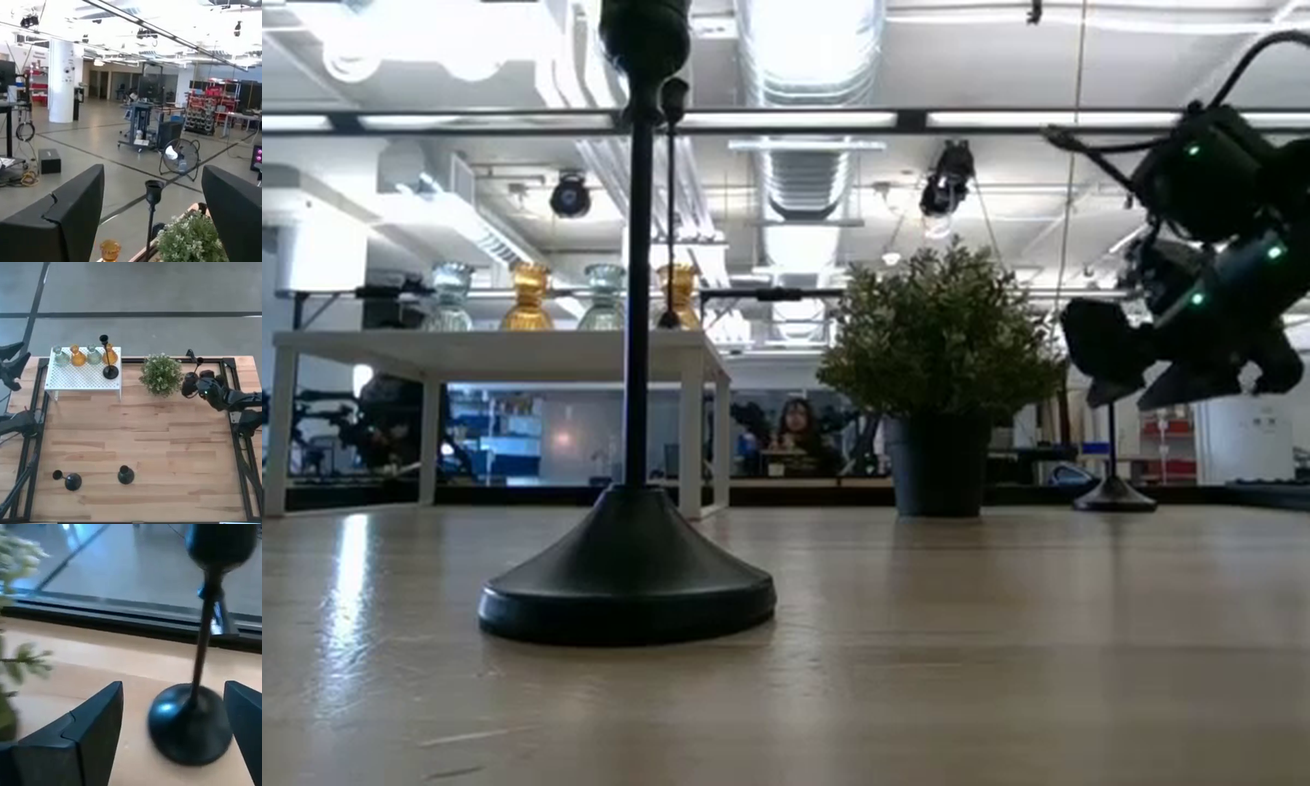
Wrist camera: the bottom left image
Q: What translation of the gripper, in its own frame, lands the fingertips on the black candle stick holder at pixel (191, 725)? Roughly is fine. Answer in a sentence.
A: Relative to the gripper's fingertips, the black candle stick holder at pixel (191, 725) is positioned 0.02 m right, 0.06 m down and 0.05 m forward.
